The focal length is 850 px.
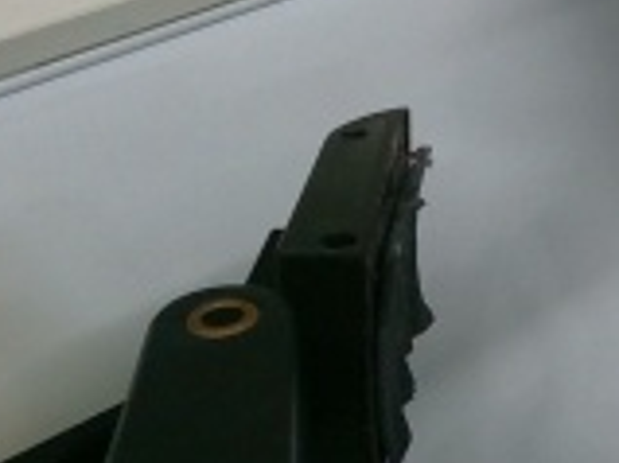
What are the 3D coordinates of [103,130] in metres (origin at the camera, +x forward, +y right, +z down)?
(0.170, -0.038, -0.020)

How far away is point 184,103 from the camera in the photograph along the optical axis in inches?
6.84

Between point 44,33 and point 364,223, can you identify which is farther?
point 44,33

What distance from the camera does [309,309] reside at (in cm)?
7.9

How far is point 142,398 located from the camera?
0.221ft

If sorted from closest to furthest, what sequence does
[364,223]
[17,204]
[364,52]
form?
[364,223]
[17,204]
[364,52]

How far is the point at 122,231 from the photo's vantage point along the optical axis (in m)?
0.159

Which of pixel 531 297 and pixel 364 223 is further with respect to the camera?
pixel 531 297

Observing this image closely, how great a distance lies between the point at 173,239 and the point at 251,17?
56mm

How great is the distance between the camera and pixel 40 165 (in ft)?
0.545

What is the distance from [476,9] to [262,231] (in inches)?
2.96

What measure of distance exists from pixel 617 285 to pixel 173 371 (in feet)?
0.357

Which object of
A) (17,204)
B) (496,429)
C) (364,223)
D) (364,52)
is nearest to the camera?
(364,223)

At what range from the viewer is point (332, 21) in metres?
0.186

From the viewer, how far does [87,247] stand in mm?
157

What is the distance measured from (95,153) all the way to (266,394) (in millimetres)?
111

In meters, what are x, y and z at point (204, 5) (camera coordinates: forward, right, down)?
(0.180, -0.021, -0.047)

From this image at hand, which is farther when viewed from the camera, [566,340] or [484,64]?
[484,64]

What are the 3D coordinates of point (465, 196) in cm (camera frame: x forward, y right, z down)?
(16.4, 3.1, -0.7)

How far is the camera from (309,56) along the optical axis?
181 millimetres

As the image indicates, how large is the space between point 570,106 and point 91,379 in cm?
10.7

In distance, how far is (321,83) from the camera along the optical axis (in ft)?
0.581

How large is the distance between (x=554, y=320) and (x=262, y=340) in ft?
0.305
